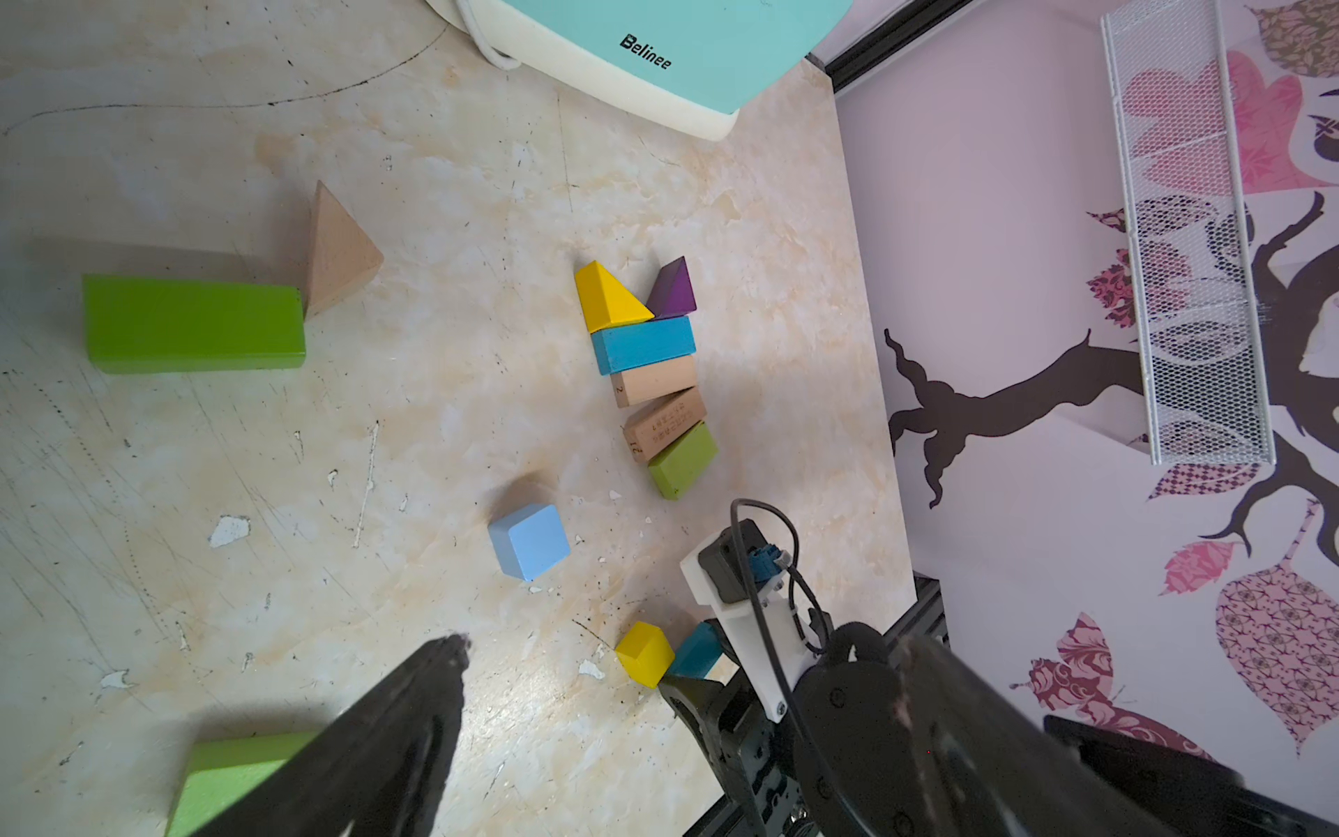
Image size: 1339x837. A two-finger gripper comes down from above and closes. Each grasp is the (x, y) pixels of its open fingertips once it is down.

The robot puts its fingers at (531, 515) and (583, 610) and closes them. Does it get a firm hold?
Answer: No

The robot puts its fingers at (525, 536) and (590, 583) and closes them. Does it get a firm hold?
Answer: No

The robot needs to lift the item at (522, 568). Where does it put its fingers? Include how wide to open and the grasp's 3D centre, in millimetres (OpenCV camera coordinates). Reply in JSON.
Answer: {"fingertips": [[492, 487], [547, 590]], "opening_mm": 69, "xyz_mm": [-91, 77, 276]}

